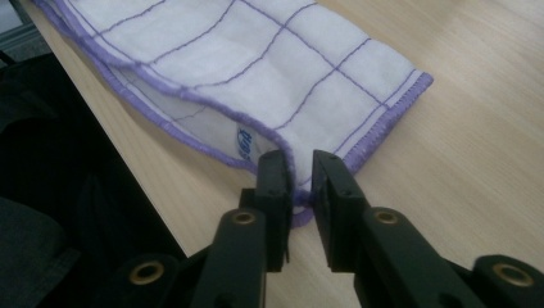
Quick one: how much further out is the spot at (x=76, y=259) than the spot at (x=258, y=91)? About 4cm
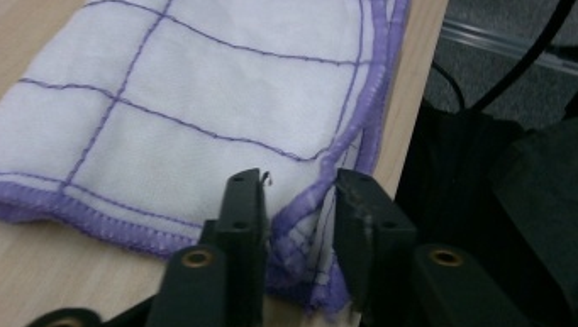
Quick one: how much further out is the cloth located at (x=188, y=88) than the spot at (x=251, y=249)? About 7cm
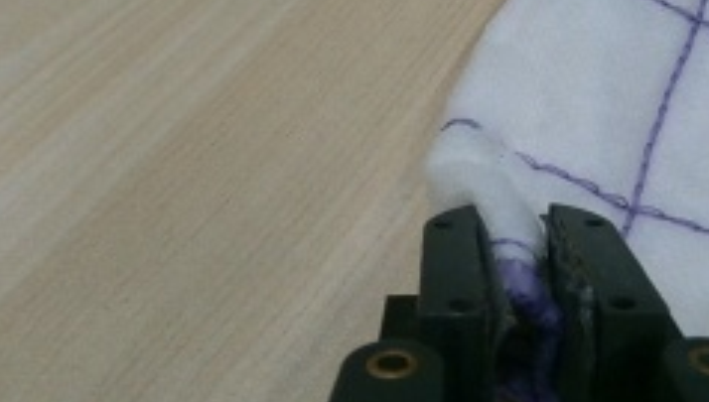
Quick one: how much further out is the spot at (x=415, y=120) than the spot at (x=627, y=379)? About 7cm
